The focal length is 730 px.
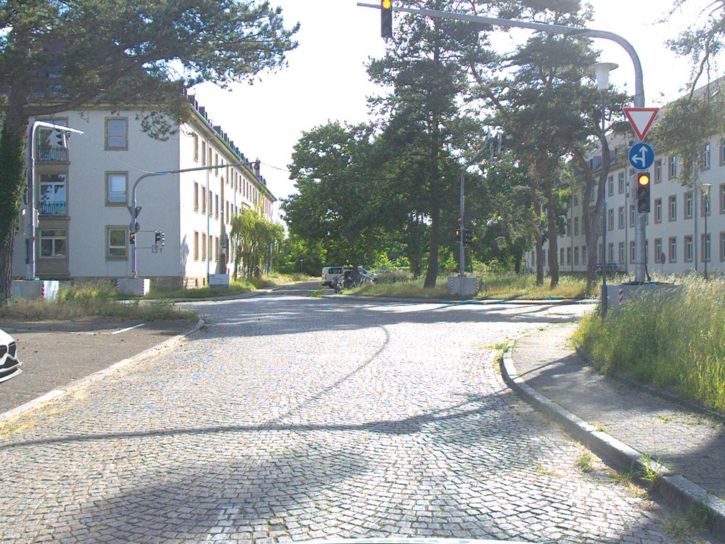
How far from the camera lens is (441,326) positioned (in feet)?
65.1

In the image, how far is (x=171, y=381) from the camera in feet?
34.3

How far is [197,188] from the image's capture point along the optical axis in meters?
54.9

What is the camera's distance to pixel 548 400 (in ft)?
27.6

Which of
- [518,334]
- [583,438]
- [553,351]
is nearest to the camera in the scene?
[583,438]

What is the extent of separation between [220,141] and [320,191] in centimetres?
1183

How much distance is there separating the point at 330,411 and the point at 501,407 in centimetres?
206

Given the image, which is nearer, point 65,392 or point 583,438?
point 583,438

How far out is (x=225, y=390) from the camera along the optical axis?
9.57 metres

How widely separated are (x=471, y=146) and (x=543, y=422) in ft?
115

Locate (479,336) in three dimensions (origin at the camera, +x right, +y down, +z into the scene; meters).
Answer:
(2.79, 1.47, 17.41)

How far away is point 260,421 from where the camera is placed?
7440 mm

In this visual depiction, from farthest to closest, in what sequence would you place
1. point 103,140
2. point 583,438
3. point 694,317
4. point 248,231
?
1. point 248,231
2. point 103,140
3. point 694,317
4. point 583,438

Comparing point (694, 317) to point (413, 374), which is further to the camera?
point (413, 374)

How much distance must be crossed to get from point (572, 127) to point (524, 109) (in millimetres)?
2708

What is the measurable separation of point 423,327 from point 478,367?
7.62 metres

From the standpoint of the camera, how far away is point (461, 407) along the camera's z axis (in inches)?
334

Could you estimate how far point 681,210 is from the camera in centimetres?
6254

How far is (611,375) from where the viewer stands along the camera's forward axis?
1015 cm

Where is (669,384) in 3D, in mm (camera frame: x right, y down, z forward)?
(3598, 1254, 8529)

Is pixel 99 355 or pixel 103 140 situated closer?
pixel 99 355

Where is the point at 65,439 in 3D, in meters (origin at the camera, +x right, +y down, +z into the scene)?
(-2.81, 1.51, 6.98)

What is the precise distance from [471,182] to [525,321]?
63.9ft
